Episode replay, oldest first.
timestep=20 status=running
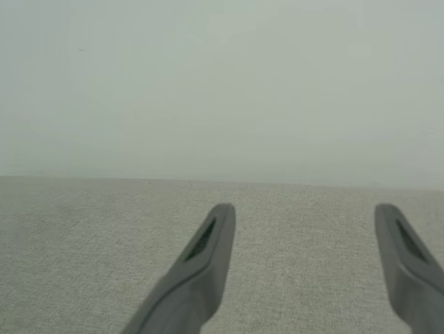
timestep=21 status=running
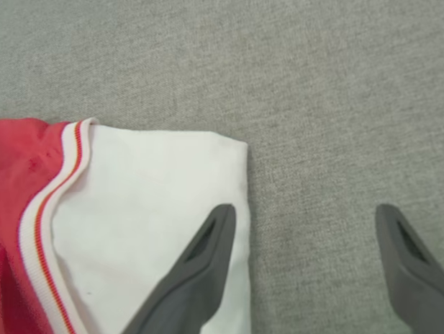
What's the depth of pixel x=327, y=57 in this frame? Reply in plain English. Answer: Measured from the camera, pixel x=327, y=57 is 0.157 metres away.
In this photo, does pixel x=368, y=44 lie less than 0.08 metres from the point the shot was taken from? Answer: no
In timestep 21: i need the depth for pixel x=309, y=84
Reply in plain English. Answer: The camera sees pixel x=309, y=84 at a depth of 0.155 metres.
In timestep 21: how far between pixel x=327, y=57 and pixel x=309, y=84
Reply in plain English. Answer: Measured in 3D, the distance from pixel x=327, y=57 to pixel x=309, y=84 is 0.016 metres.
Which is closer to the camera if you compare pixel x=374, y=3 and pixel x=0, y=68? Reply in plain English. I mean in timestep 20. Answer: Checking pixel x=374, y=3 against pixel x=0, y=68, the one with less depth is pixel x=374, y=3.
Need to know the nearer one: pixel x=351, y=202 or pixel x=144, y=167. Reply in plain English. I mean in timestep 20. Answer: Depth-wise, of pixel x=351, y=202 and pixel x=144, y=167, the nearer is pixel x=351, y=202.
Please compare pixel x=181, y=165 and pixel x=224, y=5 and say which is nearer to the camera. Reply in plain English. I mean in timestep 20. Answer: For pixel x=181, y=165 versus pixel x=224, y=5, closer to the camera is pixel x=224, y=5.
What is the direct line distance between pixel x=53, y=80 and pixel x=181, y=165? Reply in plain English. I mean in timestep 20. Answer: The distance separating pixel x=53, y=80 and pixel x=181, y=165 is roughly 0.279 metres.
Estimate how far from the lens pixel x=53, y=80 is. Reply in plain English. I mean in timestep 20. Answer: Relative to the camera, pixel x=53, y=80 sits at a depth of 0.740 metres.
